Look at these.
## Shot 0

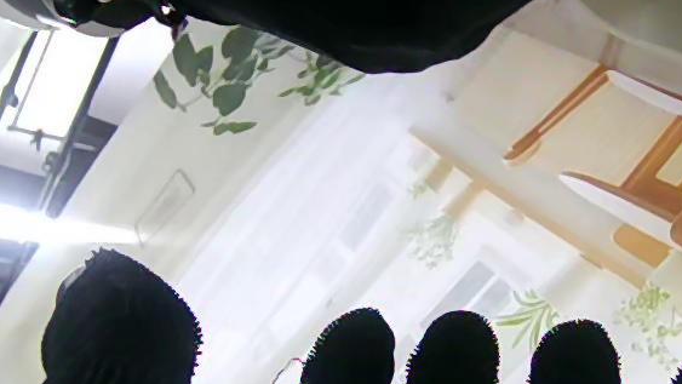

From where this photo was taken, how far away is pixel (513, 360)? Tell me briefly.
Approximately 57.6 cm.

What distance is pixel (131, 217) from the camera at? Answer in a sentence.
It's about 120.4 cm away.

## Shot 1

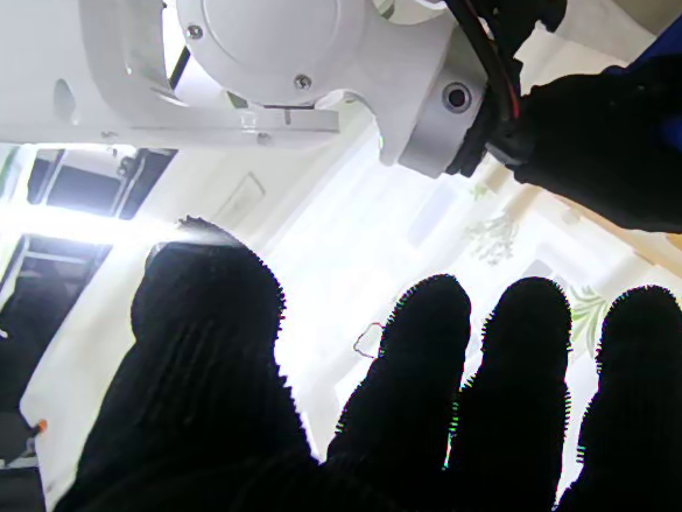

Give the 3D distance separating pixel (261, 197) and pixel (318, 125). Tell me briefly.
About 82.1 cm, straight-line.

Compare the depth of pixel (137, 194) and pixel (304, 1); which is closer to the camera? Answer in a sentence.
It's pixel (304, 1).

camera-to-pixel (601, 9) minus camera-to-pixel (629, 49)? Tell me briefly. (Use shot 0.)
Close to -21.3 cm.

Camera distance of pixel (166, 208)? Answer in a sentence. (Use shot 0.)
I'd say 113.8 cm.

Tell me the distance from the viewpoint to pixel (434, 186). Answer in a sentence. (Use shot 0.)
Its depth is about 79.0 cm.

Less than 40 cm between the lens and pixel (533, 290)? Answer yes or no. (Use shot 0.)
no

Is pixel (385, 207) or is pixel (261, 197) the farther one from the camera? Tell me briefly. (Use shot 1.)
Pixel (261, 197), by depth.

